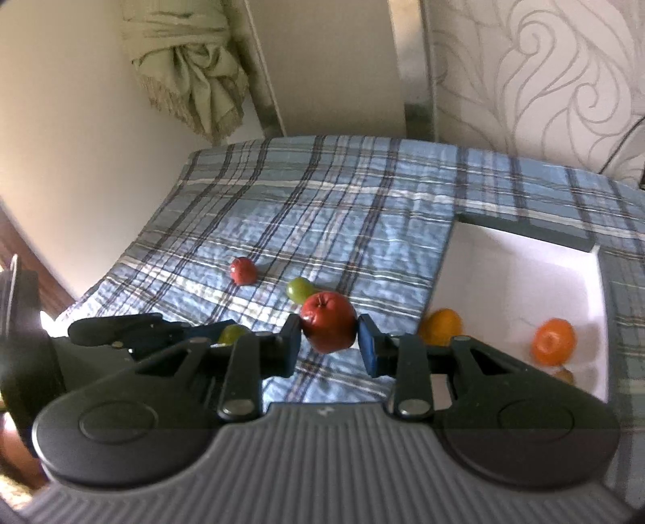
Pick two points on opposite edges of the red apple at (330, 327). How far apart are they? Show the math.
True span: about 3.0 cm
Edges: (322, 291), (336, 351)
Apparent span = sqrt((336 - 322)^2 + (351 - 291)^2) = 62 px
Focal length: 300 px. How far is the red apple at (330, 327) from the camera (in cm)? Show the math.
Depth = focal length * true span / apparent span = 300 * 3.0 / 62 = 14.5 cm
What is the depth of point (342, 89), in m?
0.526
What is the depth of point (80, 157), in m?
0.415
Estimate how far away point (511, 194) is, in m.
0.348
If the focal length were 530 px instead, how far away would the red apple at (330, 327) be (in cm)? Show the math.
Depth = focal length * true span / apparent span = 530 * 3.0 / 62 = 25.6 cm
